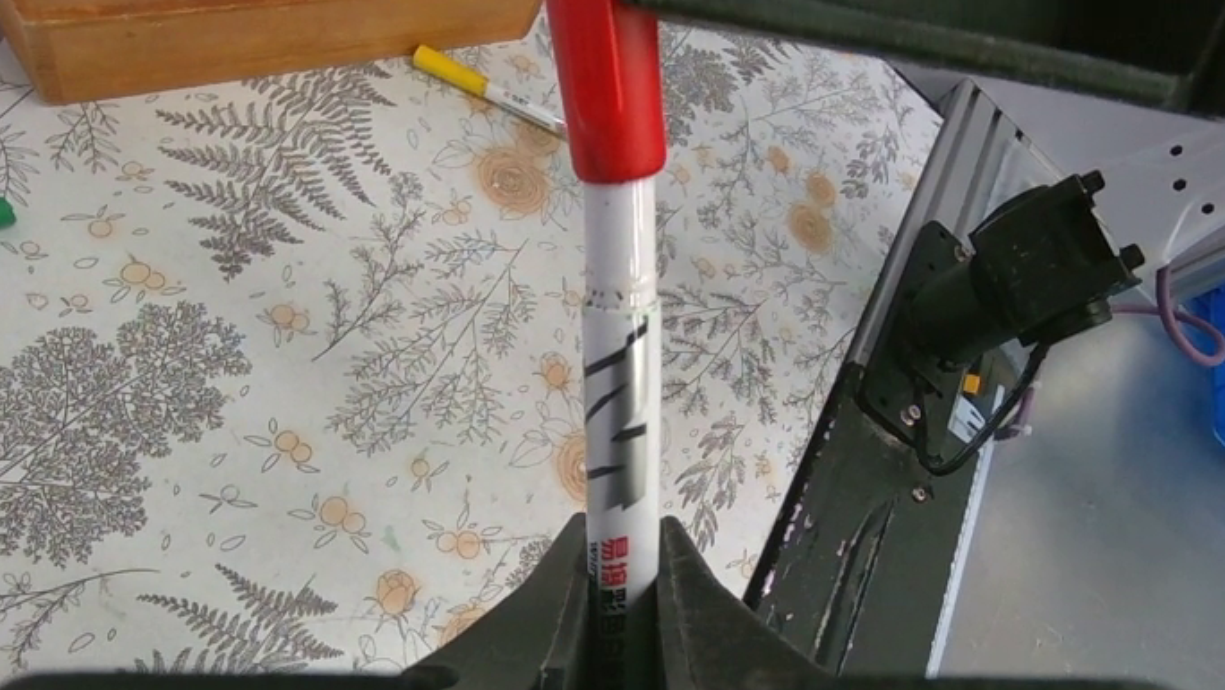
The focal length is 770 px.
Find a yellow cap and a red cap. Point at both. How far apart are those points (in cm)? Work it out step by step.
Yellow cap: at (430, 60), depth ≈ 42.6 cm
Red cap: at (604, 34), depth ≈ 7.7 cm
Offset in the image plane ≈ 19.9 cm
Depth offset = 42.6 - 7.7 = 34.9 cm
Distance = √(offset in the image plane² + depth offset²) = √(19.9² + 34.9²) = 40.2 cm
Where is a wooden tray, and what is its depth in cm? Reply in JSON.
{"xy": [104, 42], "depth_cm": 31.9}
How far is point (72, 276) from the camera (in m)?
0.316
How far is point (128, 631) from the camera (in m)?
0.286
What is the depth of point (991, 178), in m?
0.681
